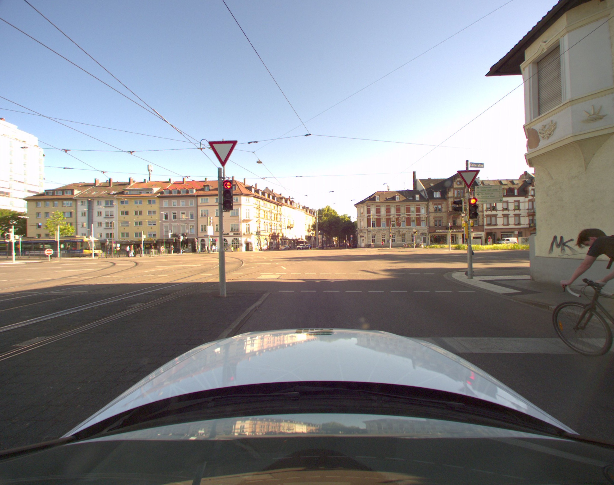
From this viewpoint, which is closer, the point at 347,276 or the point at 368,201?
the point at 347,276

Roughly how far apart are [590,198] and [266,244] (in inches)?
2542

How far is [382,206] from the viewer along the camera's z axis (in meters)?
57.5

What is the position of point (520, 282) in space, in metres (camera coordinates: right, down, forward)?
(6.90, 1.34, 7.57)

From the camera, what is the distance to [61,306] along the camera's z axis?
5.41 meters

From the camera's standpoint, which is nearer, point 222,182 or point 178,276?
point 222,182

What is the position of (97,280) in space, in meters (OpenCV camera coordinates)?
(-9.02, 1.65, 9.71)

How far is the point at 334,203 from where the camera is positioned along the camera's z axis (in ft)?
77.7

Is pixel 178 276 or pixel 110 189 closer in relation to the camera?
pixel 178 276

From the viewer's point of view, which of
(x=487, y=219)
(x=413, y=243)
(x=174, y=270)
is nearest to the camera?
(x=174, y=270)

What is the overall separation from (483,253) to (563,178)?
1935cm

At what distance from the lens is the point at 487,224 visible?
57.0m

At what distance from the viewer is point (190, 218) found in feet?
192

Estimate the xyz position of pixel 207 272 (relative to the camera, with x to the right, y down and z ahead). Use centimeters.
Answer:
(-519, 156, 1151)

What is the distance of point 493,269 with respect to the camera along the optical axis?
11.0 meters

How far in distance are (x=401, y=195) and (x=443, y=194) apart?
10.0 m

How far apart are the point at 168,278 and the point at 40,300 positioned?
4.00m

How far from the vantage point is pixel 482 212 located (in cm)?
5698

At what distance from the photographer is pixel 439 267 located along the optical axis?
501 inches

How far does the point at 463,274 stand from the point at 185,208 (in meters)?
62.7

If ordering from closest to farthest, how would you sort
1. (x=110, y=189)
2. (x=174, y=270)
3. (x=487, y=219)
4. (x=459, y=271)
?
(x=459, y=271)
(x=174, y=270)
(x=487, y=219)
(x=110, y=189)

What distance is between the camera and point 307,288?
7466 mm

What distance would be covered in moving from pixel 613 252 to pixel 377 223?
56.6m
